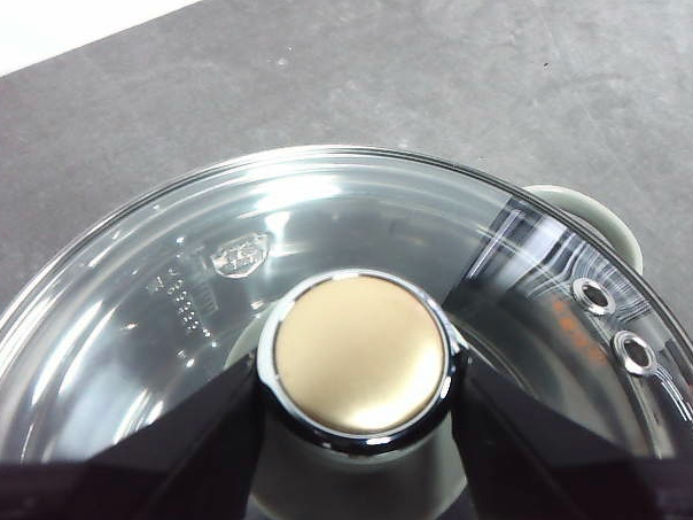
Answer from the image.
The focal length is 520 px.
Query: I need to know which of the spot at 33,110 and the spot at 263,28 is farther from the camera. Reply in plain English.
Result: Between the spot at 33,110 and the spot at 263,28, the greater distance from the camera belongs to the spot at 263,28.
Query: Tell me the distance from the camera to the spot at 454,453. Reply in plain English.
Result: The spot at 454,453 appears at a camera distance of 11.9cm.
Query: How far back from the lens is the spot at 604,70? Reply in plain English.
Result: The spot at 604,70 has a depth from the camera of 49.8cm.
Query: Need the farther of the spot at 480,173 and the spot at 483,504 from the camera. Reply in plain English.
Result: Of the spot at 480,173 and the spot at 483,504, the one sitting further away is the spot at 480,173.
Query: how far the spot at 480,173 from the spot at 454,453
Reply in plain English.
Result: A string stretched from the spot at 480,173 to the spot at 454,453 would measure 13.6cm.
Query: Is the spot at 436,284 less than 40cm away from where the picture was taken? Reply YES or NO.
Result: YES
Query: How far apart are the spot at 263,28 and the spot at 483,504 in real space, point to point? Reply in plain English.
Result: The 3D distance between the spot at 263,28 and the spot at 483,504 comes to 49.8cm.
